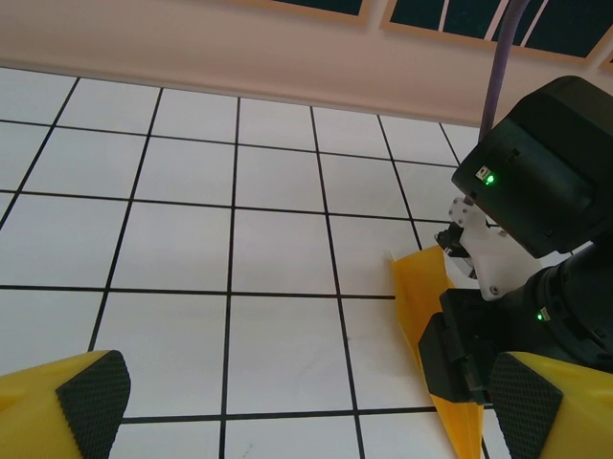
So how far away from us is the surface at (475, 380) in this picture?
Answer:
That's 226 millimeters.
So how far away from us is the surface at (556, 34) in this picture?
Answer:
That's 519 millimeters.
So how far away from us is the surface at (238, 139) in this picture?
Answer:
That's 458 millimeters.
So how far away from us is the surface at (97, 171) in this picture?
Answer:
That's 385 millimeters.
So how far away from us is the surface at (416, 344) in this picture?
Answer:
That's 332 millimeters.
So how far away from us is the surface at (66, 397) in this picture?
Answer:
That's 72 millimeters.
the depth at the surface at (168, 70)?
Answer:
I'd estimate 513 millimeters.
